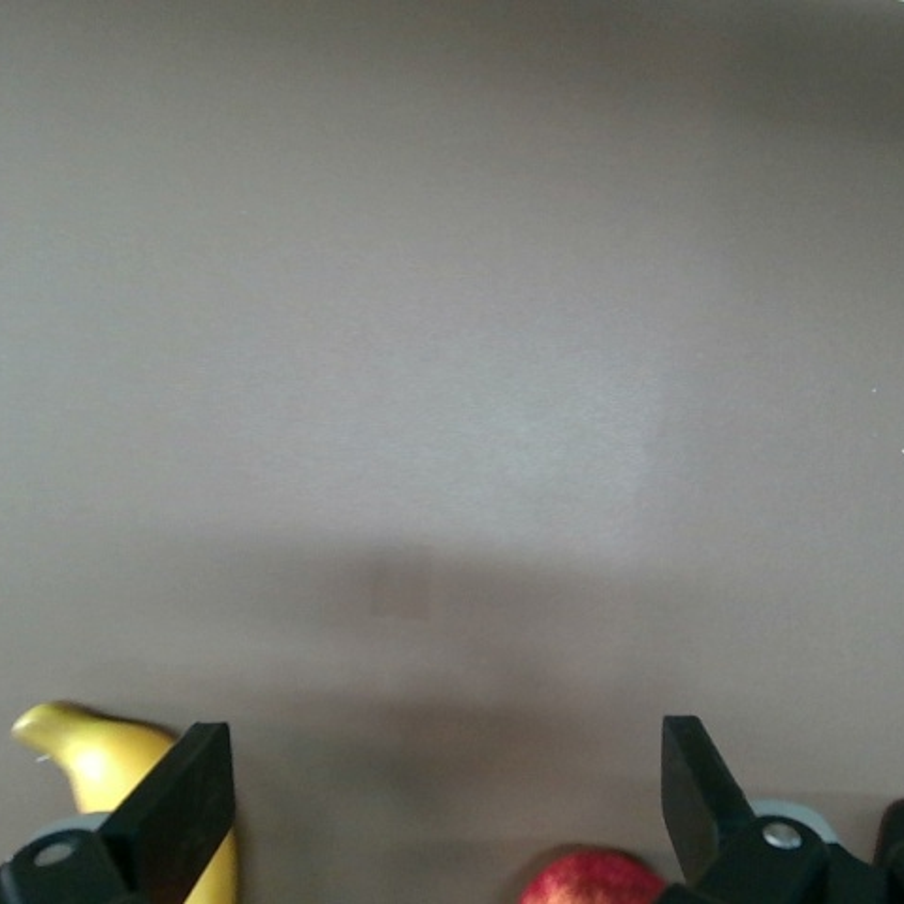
Lining up the fingers on the banana near (104, 754) means moving them 5.3 inches left and 2.2 inches down.
The forward distance from the fingertips along the approach axis to the banana near (104, 754) is 3.9 inches.
